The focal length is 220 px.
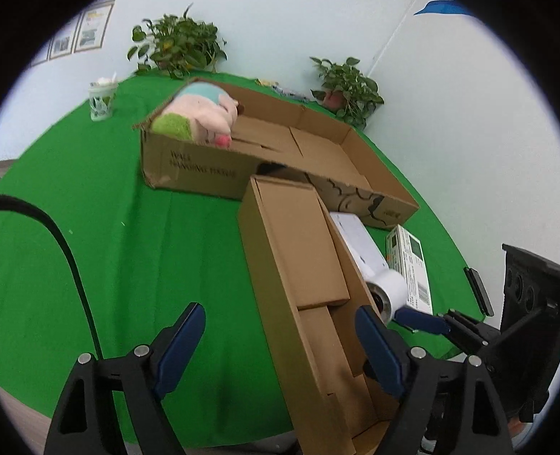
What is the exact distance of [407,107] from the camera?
2.641 feet

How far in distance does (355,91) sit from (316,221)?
106.9 cm

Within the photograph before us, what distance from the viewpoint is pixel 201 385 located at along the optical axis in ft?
0.405

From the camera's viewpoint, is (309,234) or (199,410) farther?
(309,234)

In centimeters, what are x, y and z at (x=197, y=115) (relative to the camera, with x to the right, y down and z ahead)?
(-8.9, -12.3, 20.7)

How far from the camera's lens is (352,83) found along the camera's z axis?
36.20 inches

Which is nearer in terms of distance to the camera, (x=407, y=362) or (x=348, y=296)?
(x=407, y=362)

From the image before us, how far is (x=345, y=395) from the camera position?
5.03 inches

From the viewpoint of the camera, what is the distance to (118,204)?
19.1 cm

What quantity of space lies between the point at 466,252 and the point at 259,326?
0.747 m

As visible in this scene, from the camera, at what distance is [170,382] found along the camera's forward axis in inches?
2.24

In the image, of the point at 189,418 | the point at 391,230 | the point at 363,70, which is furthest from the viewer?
the point at 363,70

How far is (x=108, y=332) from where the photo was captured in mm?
114

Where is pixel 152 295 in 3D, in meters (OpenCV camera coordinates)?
(-0.105, 0.054, 0.154)

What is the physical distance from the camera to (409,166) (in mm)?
809

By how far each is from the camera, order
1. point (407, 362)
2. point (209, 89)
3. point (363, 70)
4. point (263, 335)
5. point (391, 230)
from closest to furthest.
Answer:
1. point (407, 362)
2. point (263, 335)
3. point (209, 89)
4. point (391, 230)
5. point (363, 70)

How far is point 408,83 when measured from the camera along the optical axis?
2.554 ft

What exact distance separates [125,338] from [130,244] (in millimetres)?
88

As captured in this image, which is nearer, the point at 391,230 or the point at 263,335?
the point at 263,335

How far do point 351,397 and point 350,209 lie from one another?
0.812 ft

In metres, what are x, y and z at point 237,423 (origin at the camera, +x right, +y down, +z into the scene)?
(-0.031, 0.140, 0.110)

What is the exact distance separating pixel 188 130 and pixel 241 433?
27.8 cm

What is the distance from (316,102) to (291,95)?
332 millimetres
